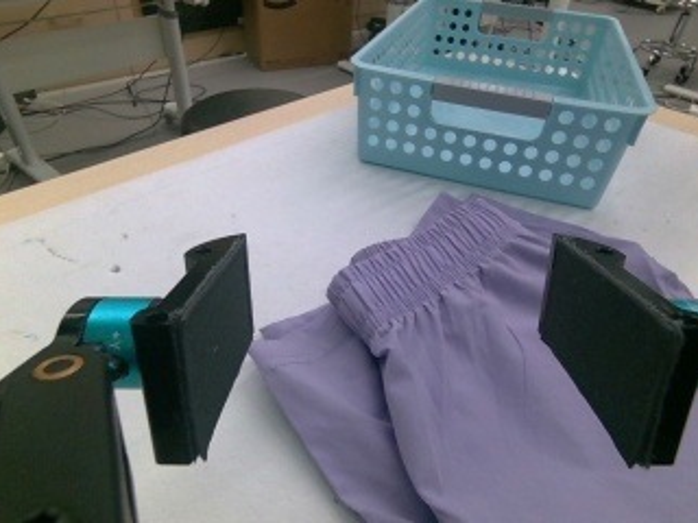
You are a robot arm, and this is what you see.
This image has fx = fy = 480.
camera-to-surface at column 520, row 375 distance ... 22.5 cm
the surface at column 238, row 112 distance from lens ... 103.2 cm
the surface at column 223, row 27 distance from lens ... 243.6 cm
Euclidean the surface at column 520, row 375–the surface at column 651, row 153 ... 33.6 cm
